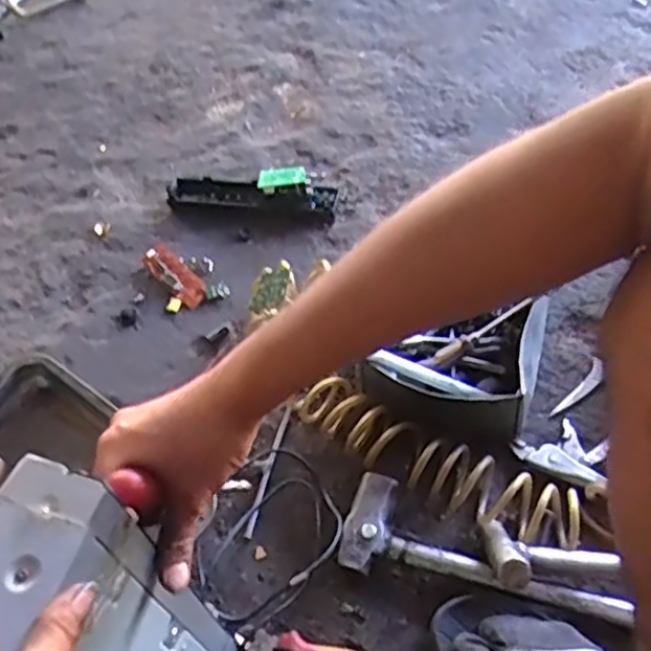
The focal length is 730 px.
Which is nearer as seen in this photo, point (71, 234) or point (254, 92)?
point (71, 234)

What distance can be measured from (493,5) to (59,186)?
84.7 centimetres

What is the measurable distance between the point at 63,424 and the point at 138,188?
0.43m

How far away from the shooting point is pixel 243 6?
1.42 meters

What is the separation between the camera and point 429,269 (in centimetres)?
40.9

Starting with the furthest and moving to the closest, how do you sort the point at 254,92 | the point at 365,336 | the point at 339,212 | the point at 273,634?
the point at 254,92 > the point at 339,212 > the point at 273,634 > the point at 365,336

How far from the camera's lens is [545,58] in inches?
49.60

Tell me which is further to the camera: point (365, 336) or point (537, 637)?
point (537, 637)

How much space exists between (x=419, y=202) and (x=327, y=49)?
1.02 meters

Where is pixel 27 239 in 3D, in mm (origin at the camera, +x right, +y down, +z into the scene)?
(-451, -131, 1125)

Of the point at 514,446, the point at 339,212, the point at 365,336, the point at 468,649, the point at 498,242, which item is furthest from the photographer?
the point at 339,212

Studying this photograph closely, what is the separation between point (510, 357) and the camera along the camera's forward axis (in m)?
0.85

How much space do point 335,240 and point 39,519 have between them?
0.74m

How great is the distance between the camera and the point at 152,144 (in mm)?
1235

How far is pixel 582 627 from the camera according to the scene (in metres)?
0.69

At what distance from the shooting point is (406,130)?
3.900ft

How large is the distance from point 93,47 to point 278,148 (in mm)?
456

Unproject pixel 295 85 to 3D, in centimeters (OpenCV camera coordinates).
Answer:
(-5.2, -42.1, 128.0)

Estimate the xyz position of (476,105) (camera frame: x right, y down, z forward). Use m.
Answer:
(0.252, -0.366, 1.200)

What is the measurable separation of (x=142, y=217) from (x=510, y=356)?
0.61 meters

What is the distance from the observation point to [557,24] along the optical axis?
1.32 meters

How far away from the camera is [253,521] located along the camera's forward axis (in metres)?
0.81

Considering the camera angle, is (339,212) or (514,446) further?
(339,212)
